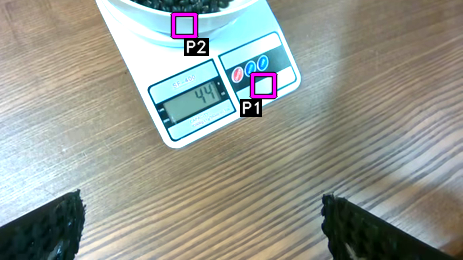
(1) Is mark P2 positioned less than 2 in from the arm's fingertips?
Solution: no
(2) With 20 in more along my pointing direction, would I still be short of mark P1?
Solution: no
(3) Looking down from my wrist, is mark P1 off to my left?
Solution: no
